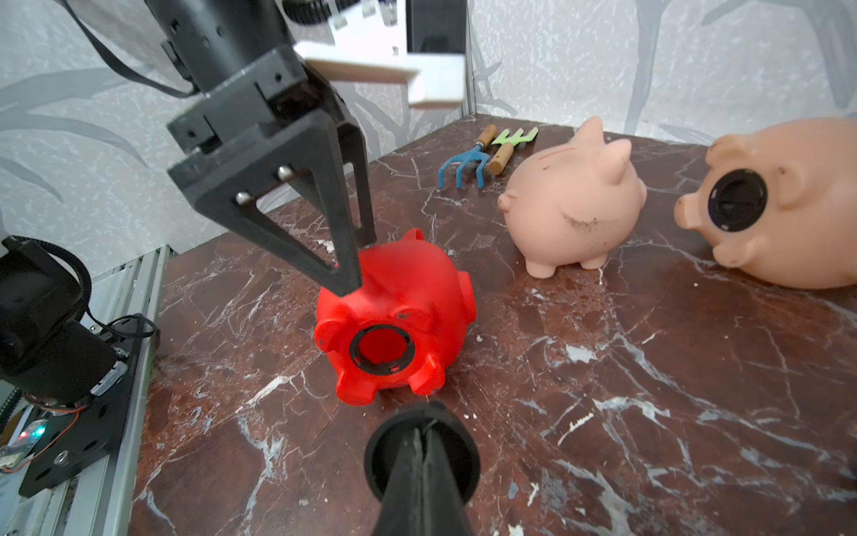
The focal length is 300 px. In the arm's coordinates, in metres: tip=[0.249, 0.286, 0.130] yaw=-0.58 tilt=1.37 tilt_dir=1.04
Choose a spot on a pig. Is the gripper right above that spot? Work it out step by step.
Pig: pixel (572, 202)
Going straight down, the gripper lands at: (420, 442)
Error right in the image ≈ 0.117 m
Error up in the image ≈ 0.182 m
Image right, in the arm's axes = (cos(yaw), sin(yaw)) = (cos(-0.58), sin(-0.58)) = (0.836, -0.548)
Image up, in the arm's axes = (-sin(yaw), cos(yaw)) = (0.548, 0.836)
Move = error right * image right + error up * image up = 0.117 * (0.836, -0.548) + 0.182 * (0.548, 0.836) = (0.198, 0.088) m
Target = tip + move = (0.249, 0.286) + (0.198, 0.088) = (0.447, 0.374) m
Distance to move = sqrt(0.198^2 + 0.088^2) = 0.217 m
Lined up (within 0.02 m)? 0.217 >= 0.02, so no
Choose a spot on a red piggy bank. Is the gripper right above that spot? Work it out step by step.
Red piggy bank: pixel (388, 332)
Going straight down, the gripper lands at: (420, 442)
Error right in the image ≈ -0.033 m
Error up in the image ≈ 0.091 m
Image right, in the arm's axes = (cos(yaw), sin(yaw)) = (cos(-0.58), sin(-0.58)) = (0.836, -0.548)
Image up, in the arm's axes = (-sin(yaw), cos(yaw)) = (0.548, 0.836)
Move = error right * image right + error up * image up = -0.033 * (0.836, -0.548) + 0.091 * (0.548, 0.836) = (0.022, 0.094) m
Target = tip + move = (0.249, 0.286) + (0.022, 0.094) = (0.271, 0.380) m
Distance to move = sqrt(0.022^2 + 0.094^2) = 0.097 m
Lined up (within 0.02 m)? 0.097 >= 0.02, so no
